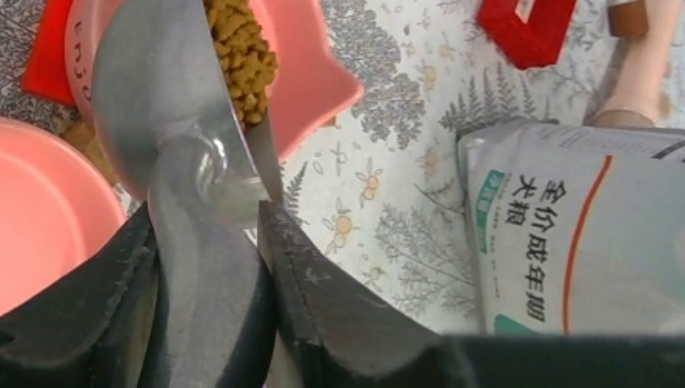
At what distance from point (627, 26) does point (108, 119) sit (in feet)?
1.976

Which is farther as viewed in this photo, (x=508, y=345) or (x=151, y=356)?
(x=151, y=356)

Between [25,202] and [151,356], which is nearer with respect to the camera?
[151,356]

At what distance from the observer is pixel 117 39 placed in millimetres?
158

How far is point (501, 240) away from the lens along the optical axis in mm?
469

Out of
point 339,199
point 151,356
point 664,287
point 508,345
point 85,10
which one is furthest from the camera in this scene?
point 339,199

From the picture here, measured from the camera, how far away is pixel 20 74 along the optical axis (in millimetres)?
279

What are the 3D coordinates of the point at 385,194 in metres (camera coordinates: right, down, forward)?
(0.026, 0.000, 0.450)

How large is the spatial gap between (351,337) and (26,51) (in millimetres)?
261

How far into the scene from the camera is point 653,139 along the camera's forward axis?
42.4 centimetres

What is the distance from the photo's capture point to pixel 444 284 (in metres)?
0.495

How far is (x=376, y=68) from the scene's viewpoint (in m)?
0.442

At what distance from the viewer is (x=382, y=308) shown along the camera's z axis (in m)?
0.091

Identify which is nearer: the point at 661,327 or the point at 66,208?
the point at 66,208

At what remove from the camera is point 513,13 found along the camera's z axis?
19.40 inches

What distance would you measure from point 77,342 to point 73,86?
0.233 meters

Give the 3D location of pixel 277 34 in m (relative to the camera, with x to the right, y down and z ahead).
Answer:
(-0.034, -0.084, 0.342)

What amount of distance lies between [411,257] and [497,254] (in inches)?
2.24

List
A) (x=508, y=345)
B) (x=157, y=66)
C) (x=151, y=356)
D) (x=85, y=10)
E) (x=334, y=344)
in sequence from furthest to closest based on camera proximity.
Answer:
1. (x=85, y=10)
2. (x=157, y=66)
3. (x=151, y=356)
4. (x=334, y=344)
5. (x=508, y=345)

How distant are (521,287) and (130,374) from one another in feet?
1.294

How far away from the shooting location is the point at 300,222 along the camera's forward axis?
0.400m

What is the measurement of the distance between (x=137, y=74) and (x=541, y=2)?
478mm

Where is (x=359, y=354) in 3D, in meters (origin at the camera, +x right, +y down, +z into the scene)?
(0.001, 0.017, 0.072)
